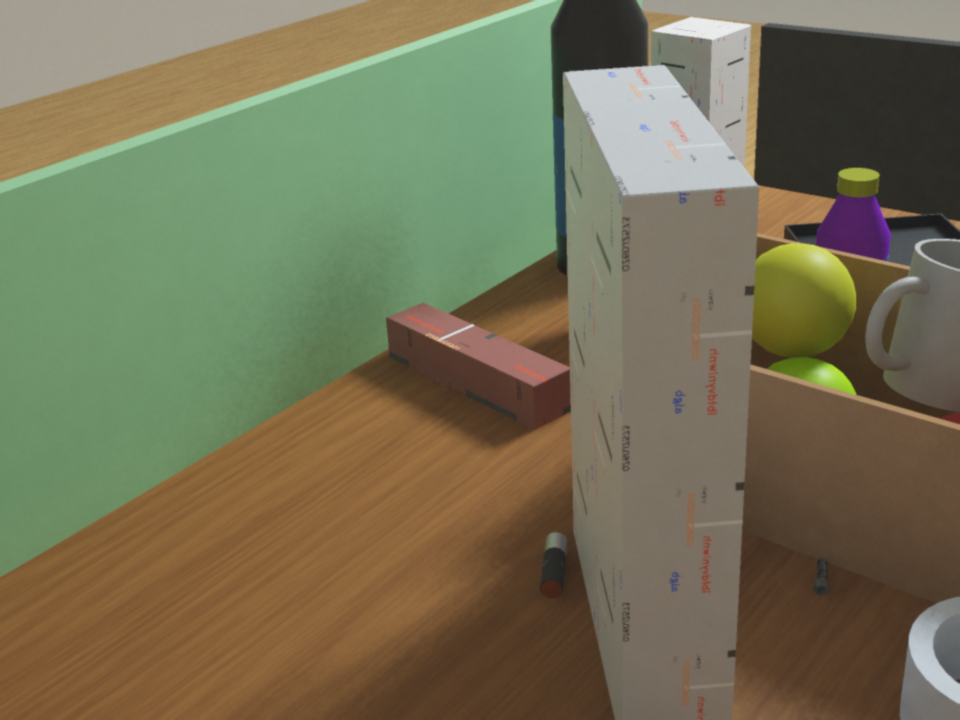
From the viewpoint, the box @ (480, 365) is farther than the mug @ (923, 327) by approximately 8 inches.
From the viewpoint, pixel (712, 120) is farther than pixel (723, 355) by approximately 27 inches.
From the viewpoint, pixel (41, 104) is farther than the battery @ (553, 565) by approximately 175 inches.
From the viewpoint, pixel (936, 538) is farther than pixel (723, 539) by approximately 5 inches.
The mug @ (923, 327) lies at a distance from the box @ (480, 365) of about 13 inches.
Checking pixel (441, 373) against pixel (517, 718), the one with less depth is pixel (517, 718).
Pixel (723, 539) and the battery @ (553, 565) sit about 8 inches from each other.
